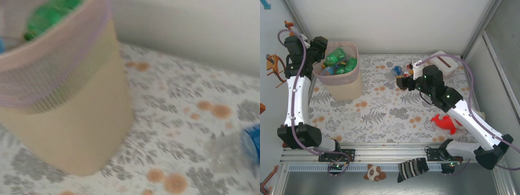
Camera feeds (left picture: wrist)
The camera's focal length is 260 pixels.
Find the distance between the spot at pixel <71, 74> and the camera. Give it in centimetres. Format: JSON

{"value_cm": 35.0}

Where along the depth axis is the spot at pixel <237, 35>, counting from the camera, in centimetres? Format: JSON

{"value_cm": 61.5}

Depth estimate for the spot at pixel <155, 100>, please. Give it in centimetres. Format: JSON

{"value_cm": 61.8}

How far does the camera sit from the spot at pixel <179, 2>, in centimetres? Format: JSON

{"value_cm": 66.5}

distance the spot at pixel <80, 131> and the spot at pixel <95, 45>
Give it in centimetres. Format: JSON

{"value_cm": 13.3}

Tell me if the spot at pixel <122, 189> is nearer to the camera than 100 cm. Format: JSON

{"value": true}

